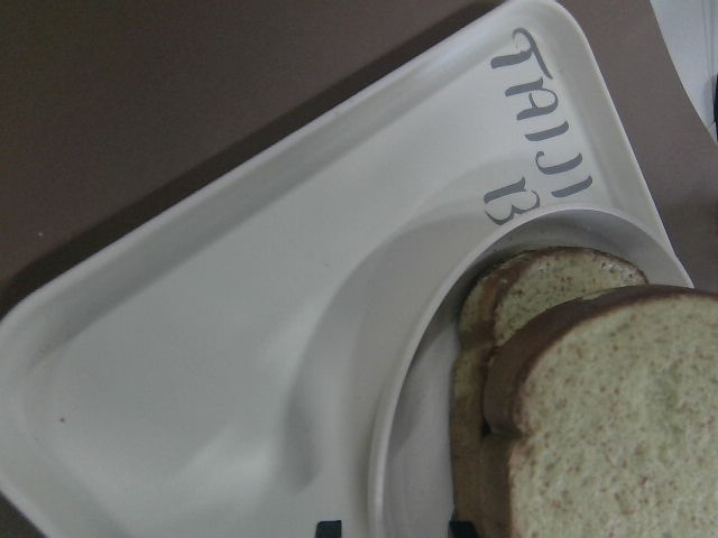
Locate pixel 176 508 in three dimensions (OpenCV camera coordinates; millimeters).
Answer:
(-55, 71, 156)

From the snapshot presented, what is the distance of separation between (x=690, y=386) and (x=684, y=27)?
236 millimetres

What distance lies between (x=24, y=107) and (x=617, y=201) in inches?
9.78

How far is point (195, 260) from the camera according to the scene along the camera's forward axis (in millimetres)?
160

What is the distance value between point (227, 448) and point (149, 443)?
0.077 ft

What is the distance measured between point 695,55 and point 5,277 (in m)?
0.361

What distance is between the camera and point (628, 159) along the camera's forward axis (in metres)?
0.250

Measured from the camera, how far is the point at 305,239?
0.178m

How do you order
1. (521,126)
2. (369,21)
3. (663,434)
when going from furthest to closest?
(521,126), (369,21), (663,434)

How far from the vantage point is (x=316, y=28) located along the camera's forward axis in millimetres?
182

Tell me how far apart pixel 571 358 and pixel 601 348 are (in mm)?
11

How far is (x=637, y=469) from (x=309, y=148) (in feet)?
0.498

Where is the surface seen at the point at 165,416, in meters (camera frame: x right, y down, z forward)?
(-0.058, 0.043, 0.155)

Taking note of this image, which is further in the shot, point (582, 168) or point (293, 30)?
point (582, 168)

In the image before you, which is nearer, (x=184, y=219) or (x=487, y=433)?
(x=184, y=219)

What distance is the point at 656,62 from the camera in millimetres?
282

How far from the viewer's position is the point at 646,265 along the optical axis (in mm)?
250

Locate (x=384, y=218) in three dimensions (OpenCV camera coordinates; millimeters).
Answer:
(9, -20, 194)

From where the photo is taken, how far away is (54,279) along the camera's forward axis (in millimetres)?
142

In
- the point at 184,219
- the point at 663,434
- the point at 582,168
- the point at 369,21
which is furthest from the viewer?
the point at 582,168

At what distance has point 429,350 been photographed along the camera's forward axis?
7.90 inches

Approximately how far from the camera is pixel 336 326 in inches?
7.23

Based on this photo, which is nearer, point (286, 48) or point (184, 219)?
point (184, 219)
